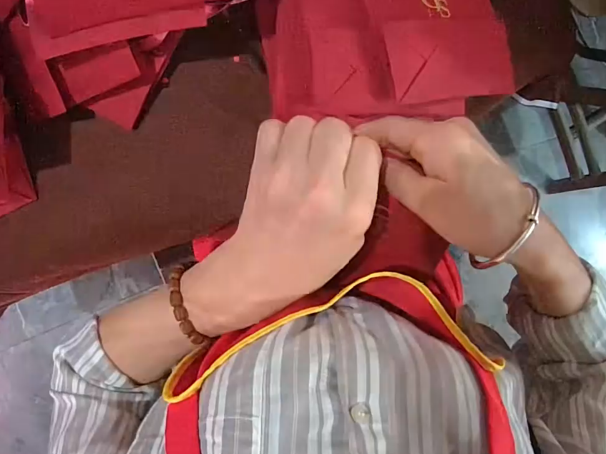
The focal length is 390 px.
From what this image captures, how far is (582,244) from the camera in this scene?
0.960 metres

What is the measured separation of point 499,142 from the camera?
0.876m

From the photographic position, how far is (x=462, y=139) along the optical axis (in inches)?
7.06

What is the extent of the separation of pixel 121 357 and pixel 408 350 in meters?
0.192

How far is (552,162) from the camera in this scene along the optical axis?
0.891 meters

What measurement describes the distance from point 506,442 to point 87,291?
1005mm

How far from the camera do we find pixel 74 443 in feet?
0.620

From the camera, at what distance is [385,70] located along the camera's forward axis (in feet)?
0.916

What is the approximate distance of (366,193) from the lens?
7.57 inches

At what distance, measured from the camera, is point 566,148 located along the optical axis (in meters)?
0.765

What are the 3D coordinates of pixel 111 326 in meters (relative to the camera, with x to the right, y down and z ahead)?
(-0.137, 0.069, 0.245)

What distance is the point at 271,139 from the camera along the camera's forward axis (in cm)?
20.6

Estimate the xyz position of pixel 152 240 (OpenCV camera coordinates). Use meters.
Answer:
(-0.161, 0.012, 0.392)

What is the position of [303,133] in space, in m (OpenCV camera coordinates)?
(0.000, -0.050, 0.201)
